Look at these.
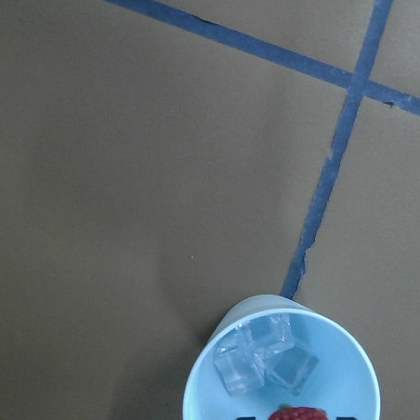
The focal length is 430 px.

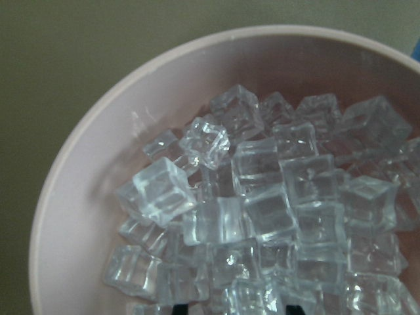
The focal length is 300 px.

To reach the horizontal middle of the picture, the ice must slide right.
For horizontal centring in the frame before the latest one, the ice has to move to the left.
